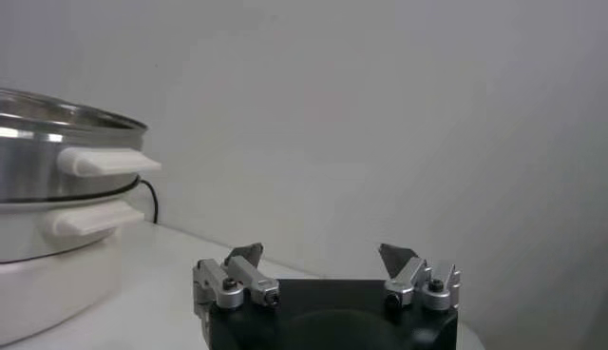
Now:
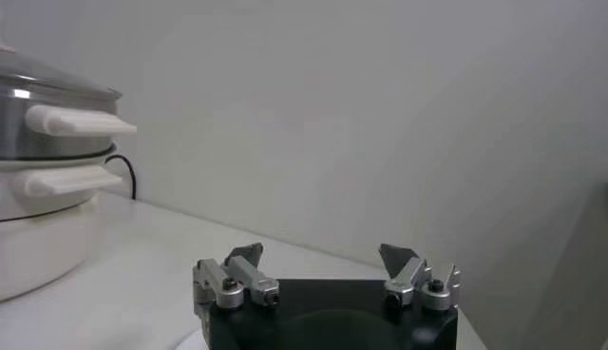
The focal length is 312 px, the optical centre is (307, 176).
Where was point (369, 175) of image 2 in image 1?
[391, 205]
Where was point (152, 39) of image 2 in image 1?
[178, 68]
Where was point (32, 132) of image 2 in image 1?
[62, 174]
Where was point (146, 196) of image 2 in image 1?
[168, 220]
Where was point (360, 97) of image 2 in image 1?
[382, 126]
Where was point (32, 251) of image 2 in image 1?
[56, 288]
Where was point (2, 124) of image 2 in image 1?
[35, 167]
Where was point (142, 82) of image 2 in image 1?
[167, 109]
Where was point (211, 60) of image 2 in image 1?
[234, 88]
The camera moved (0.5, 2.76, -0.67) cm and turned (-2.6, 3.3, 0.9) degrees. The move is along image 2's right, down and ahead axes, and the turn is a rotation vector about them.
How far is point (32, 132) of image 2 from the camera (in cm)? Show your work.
Same point in image 1: (62, 174)
Lens distortion: small
With the camera's turn undone = (62, 174) rotated by (2.6, -3.3, -0.9) degrees = (31, 164)
Shift in y = 164 - 132 = 32 px
Pixels from centre = 164 - 176 = -12 px
Depth = (focal length * move down - pixels from centre * move ahead) / shift = (312 * 2.76 - (-12) * (-0.67)) / 32 = (861.12 - 8.04) / 32 = 853.08 / 32 = 26.7 cm
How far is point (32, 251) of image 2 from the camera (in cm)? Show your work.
Same point in image 1: (56, 288)
Lens distortion: small
With the camera's turn undone = (56, 288) rotated by (2.6, -3.3, -0.9) degrees = (31, 282)
Shift in y = 282 - 251 = 31 px
Pixels from centre = 282 - 176 = 106 px
Depth = (focal length * move down - pixels from centre * move ahead) / shift = (312 * 2.76 - 106 * (-0.67)) / 31 = (861.12 - (-71.02)) / 31 = 932.14 / 31 = 30.1 cm
